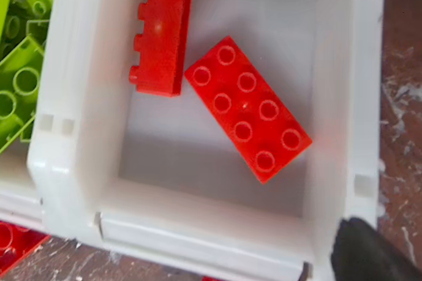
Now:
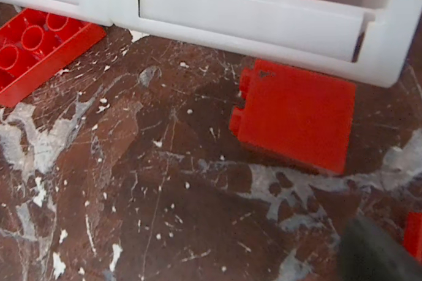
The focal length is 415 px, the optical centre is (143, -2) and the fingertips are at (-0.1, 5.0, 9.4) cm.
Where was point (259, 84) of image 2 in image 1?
out of view
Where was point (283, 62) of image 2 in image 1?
out of view
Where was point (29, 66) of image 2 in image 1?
[2, 263]
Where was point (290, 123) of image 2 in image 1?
out of view
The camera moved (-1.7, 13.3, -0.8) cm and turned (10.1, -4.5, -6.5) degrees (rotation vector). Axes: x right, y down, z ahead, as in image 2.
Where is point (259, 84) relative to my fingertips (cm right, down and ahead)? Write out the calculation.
Same point in image 1: out of view, so can't triangulate
Depth by eye ≈ 16.7 cm
Right of the camera ≈ 4.6 cm
Down from the camera ≈ 3.2 cm
From the fingertips = (right, down, depth) − fingertips = (4.6, 3.2, 16.7) − (-0.1, 5.0, 9.4) = (4.7, -1.8, 7.3) cm
Between the fingers? no
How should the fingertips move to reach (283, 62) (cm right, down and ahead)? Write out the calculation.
Same point in image 1: out of view, so can't triangulate
Depth by eye ≈ 17.1 cm
Right of the camera = (x − centre x) × depth ÷ focal length = (283 − 143) × 17.1 ÷ 415 = 5.8 cm
Down from the camera = (y − centre y) × depth ÷ focal length = (62 − (-2)) × 17.1 ÷ 415 = 2.6 cm
From the fingertips = (right, down, depth) − fingertips = (5.8, 2.6, 17.1) − (-0.1, 5.0, 9.4) = (5.9, -2.4, 7.7) cm
Between the fingers? no
